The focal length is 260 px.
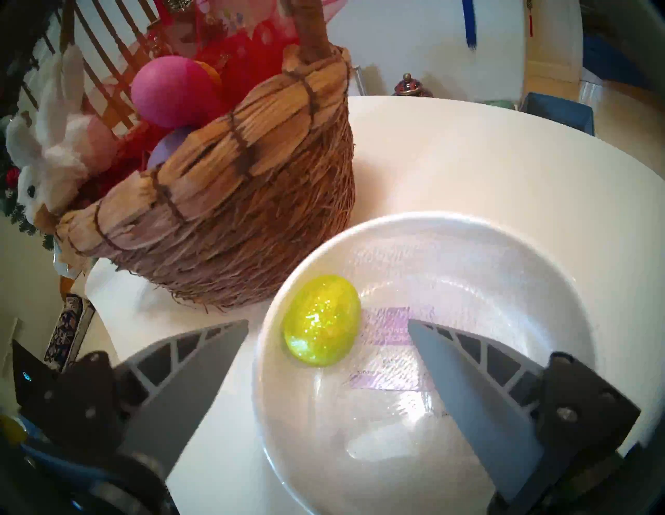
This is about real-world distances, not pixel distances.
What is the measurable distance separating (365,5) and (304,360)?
147.7 cm

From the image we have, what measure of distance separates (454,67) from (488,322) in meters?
1.395

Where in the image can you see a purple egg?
(168,149)

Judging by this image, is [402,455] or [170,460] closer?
[170,460]

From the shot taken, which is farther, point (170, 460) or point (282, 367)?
point (282, 367)

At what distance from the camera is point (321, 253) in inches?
5.27

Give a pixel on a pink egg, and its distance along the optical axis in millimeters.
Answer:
(173,90), 111 millimeters

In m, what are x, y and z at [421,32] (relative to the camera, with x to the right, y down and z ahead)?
(0.427, -1.016, 0.979)

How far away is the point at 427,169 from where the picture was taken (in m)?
0.225

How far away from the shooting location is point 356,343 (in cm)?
13.7

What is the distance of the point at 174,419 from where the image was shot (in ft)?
0.212

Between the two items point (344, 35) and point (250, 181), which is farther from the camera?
point (344, 35)

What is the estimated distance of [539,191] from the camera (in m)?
0.171

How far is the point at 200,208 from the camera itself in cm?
10.7

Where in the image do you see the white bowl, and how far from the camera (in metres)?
(504, 252), 0.109 metres

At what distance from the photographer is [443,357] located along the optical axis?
0.084 metres

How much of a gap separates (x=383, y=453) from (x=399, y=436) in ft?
0.035

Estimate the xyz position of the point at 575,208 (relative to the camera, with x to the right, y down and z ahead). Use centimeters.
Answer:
(18.0, -3.4, 15.3)

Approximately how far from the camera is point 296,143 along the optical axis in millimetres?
119

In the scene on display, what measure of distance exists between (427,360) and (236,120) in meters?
0.125

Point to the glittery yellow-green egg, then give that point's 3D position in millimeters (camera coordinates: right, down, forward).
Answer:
(322,320), at (-2, 29, 110)

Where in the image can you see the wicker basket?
[230,201]
